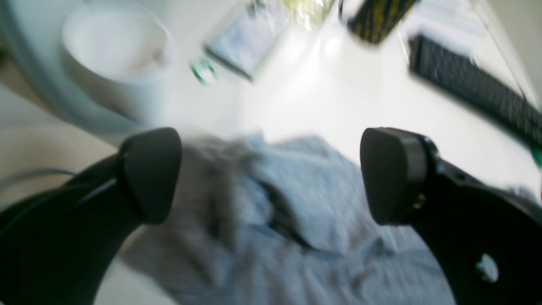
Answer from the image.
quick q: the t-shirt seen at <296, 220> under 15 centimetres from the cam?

nope

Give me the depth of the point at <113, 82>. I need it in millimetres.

roughly 195 millimetres

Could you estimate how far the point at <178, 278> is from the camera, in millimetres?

roughly 220 millimetres

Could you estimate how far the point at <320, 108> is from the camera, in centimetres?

roughly 34.4 centimetres

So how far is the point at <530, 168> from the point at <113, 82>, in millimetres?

roughly 675 millimetres

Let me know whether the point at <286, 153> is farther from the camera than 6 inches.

yep

